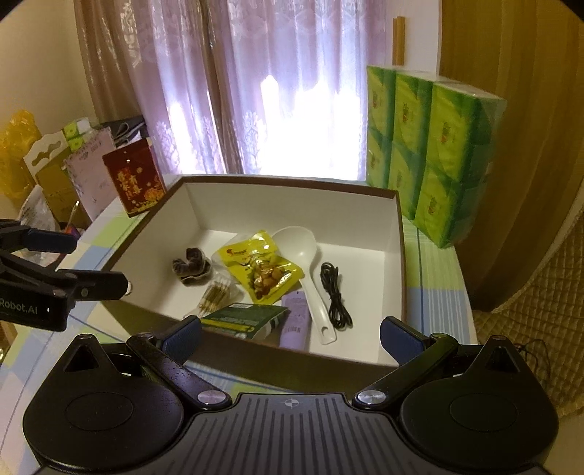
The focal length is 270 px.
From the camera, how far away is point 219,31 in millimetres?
957

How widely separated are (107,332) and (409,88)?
605mm

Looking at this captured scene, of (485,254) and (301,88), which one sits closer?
(485,254)

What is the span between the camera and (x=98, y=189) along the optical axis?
1048 mm

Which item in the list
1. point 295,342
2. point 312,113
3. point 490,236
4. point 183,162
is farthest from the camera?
point 183,162

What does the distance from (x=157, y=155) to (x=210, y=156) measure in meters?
0.40

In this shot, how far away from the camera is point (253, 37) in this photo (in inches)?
40.09

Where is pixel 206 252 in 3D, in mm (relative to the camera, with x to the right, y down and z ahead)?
(-148, 0, 455)

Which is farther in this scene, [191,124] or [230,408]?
[191,124]

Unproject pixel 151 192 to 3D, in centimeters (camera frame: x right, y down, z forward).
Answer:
(-31.1, -13.3, 53.6)

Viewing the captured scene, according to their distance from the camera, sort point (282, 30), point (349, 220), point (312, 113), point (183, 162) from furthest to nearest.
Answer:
point (183, 162) > point (312, 113) > point (282, 30) > point (349, 220)

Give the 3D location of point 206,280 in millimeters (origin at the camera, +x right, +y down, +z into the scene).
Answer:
(-135, 43, 410)

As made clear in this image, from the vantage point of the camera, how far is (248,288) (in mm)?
366

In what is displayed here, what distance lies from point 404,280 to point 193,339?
20.3cm

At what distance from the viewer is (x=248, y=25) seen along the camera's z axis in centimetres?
96.4

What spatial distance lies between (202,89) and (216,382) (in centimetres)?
141.1

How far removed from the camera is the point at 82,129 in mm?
993

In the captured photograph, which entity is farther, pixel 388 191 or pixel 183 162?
pixel 183 162

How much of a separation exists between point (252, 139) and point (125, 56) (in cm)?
101.2

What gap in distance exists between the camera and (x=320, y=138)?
4.397 ft

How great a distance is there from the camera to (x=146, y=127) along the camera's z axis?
1371 mm

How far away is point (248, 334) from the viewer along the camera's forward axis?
10.61 inches

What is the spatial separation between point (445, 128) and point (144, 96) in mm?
1635
